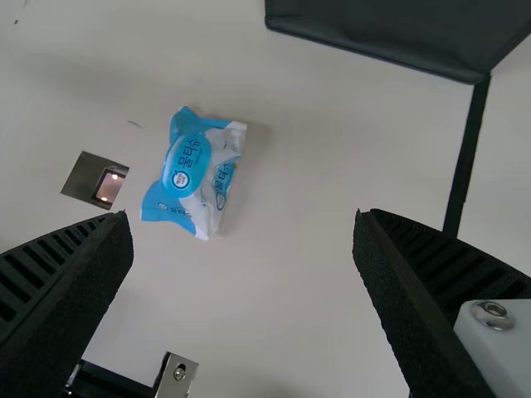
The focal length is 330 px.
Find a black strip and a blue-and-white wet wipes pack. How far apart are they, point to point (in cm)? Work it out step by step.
Black strip: pixel (465, 162), depth ≈ 39.5 cm
Blue-and-white wet wipes pack: pixel (188, 194), depth ≈ 33.3 cm
Difference across the image ≈ 32.6 cm
Depth difference = 39.5 - 33.3 = 6.2 cm
Straight-line distance = √(difference across the image² + depth difference²) = √(32.6² + 6.2²) = 33.2 cm
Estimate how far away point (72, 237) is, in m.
0.10
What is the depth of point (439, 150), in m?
0.40
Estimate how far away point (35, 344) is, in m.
0.06
